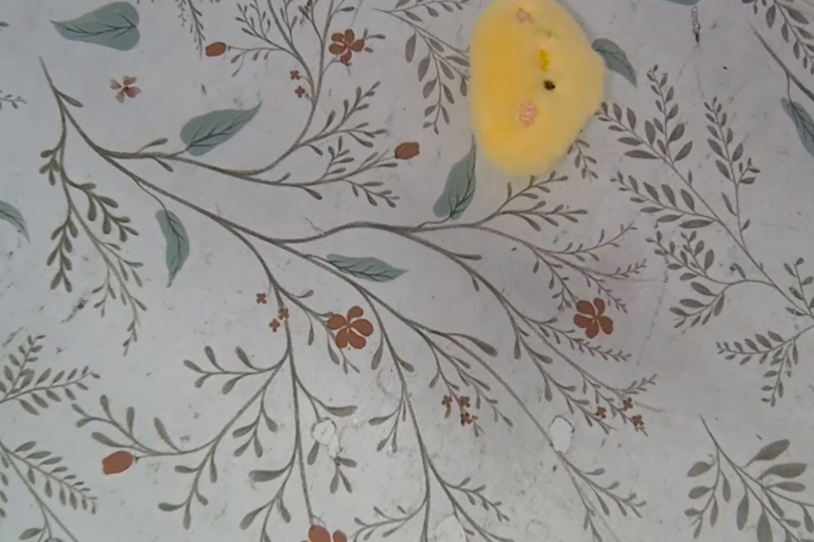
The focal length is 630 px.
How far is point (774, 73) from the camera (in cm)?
24.6
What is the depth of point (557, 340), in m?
0.230
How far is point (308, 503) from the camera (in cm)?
22.0
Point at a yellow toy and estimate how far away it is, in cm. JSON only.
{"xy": [538, 66], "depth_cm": 21.6}
